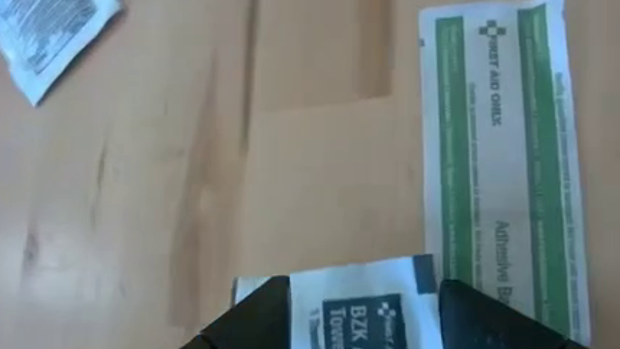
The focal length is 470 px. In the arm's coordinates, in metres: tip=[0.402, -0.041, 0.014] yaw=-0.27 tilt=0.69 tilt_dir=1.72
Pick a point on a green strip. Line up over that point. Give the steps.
Green strip: pixel (550, 277)
Going straight down, the gripper lands at: (376, 300)
Error right in the picture ≈ 0.039 m
Error up in the picture ≈ 0.004 m
Picture right, in the arm's axes = (cos(yaw), sin(yaw)) = (cos(-0.27), sin(-0.27)) = (0.964, -0.267)
Picture up, in the arm's axes = (-sin(yaw), cos(yaw)) = (0.267, 0.964)
Move = error right × picture right + error up × picture up = 0.039 × (0.964, -0.267) + 0.004 × (0.267, 0.964) = (0.039, -0.007) m
Target = tip + move = (0.402, -0.041) + (0.039, -0.007) = (0.441, -0.048) m
Length of the move = √(0.039² + (-0.007)²) = 0.040 m
Lined up before moving (within 0.02 m)? 0.040 ≥ 0.02, so no
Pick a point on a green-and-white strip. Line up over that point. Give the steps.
Green-and-white strip: pixel (502, 183)
Going straight down, the gripper lands at: (376, 300)
Error right in the picture ≈ 0.031 m
Error up in the picture ≈ 0.025 m
Picture right, in the arm's axes = (cos(yaw), sin(yaw)) = (cos(-0.27), sin(-0.27)) = (0.964, -0.267)
Picture up, in the arm's axes = (-sin(yaw), cos(yaw)) = (0.267, 0.964)
Move = error right × picture right + error up × picture up = 0.031 × (0.964, -0.267) + 0.025 × (0.267, 0.964) = (0.037, 0.016) m
Target = tip + move = (0.402, -0.041) + (0.037, 0.016) = (0.439, -0.025) m
Length of the move = √(0.037² + 0.016²) = 0.040 m
Lined up before moving (within 0.02 m)? 0.040 ≥ 0.02, so no
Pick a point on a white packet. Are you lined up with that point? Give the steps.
White packet: pixel (46, 9)
Going straight down, the gripper lands at: (376, 300)
Error right in the picture ≈ -0.124 m
Error up in the picture ≈ 0.113 m
Picture right, in the arm's axes = (cos(yaw), sin(yaw)) = (cos(-0.27), sin(-0.27)) = (0.964, -0.267)
Picture up, in the arm's axes = (-sin(yaw), cos(yaw)) = (0.267, 0.964)
Move = error right × picture right + error up × picture up = -0.124 × (0.964, -0.267) + 0.113 × (0.267, 0.964) = (-0.089, 0.142) m
Target = tip + move = (0.402, -0.041) + (-0.089, 0.142) = (0.313, 0.101) m
Length of the move = √((-0.089)² + 0.142²) = 0.168 m
Lined up (within 0.02 m)? 0.168 ≥ 0.02, so no
